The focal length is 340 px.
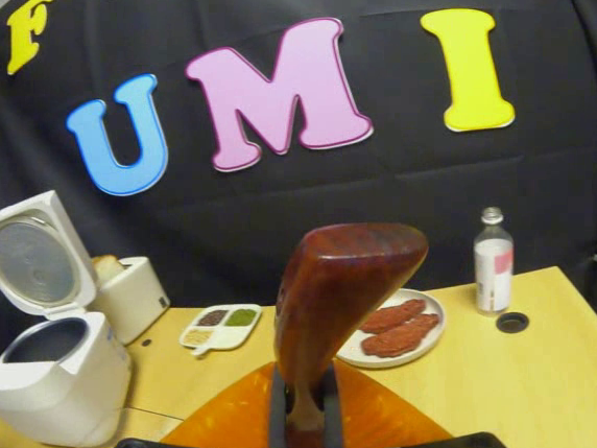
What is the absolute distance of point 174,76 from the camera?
2.207 ft

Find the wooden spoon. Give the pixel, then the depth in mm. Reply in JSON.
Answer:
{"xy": [340, 288], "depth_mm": 79}

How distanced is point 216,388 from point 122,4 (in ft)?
3.44

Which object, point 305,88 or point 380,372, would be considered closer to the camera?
point 380,372

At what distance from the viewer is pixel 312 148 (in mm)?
663

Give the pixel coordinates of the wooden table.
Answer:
[551,414]

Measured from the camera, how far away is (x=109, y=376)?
0.42 m

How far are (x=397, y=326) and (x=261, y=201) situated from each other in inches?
16.31

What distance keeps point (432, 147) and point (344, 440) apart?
2.069 feet

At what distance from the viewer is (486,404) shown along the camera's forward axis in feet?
0.96

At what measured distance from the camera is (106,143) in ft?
2.54

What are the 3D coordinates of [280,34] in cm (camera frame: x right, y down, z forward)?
(-4.0, -44.2, 59.0)

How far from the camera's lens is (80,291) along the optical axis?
0.51 metres

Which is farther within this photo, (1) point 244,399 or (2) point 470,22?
(2) point 470,22

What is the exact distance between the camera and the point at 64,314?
51.9 centimetres

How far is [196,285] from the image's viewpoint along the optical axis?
868 mm

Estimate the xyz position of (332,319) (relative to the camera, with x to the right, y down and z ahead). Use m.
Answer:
(0.009, 0.029, 0.086)

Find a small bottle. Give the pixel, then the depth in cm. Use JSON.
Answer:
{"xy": [494, 259], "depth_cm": 41.7}

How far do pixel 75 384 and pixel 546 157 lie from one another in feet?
3.10

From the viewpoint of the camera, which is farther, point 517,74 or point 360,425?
point 517,74

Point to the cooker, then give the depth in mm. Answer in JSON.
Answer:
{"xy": [55, 372], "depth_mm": 303}
